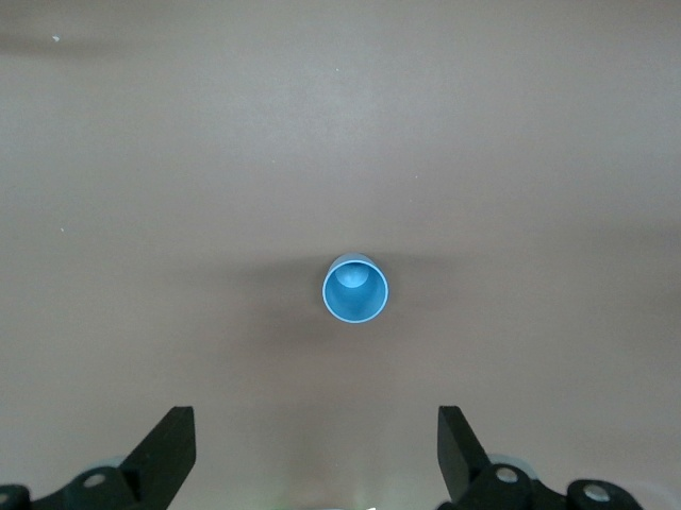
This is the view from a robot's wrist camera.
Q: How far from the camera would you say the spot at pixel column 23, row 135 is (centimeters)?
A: 53.9
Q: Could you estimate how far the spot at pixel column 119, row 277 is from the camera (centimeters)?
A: 58.7
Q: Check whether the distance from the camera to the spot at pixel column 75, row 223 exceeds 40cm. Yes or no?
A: yes
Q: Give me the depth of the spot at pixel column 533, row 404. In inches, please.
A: 25.7
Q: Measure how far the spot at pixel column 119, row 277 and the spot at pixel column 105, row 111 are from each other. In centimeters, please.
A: 22.7
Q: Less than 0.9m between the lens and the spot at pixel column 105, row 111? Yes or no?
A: yes
